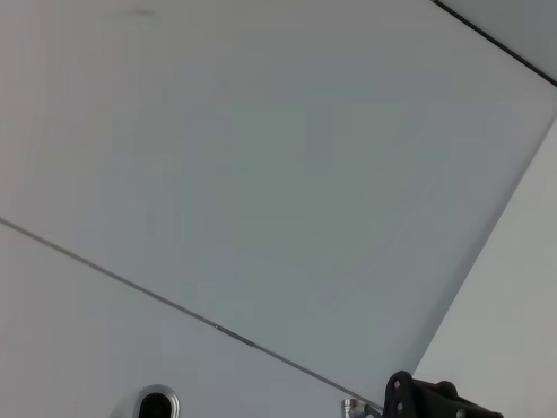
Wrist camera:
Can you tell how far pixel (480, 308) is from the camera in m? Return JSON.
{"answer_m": 0.693}

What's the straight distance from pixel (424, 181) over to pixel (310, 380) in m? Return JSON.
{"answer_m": 0.247}

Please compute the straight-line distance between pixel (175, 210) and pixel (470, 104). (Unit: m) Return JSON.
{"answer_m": 0.334}

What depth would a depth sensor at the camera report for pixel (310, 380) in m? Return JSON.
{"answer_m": 0.727}

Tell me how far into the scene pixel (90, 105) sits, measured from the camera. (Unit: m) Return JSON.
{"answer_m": 0.656}

